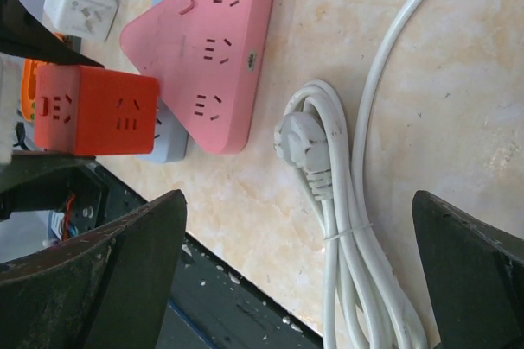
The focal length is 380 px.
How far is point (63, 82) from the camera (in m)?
0.243
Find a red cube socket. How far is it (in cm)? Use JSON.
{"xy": [94, 101], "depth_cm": 24.5}
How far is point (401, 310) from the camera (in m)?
0.196
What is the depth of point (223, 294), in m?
0.304
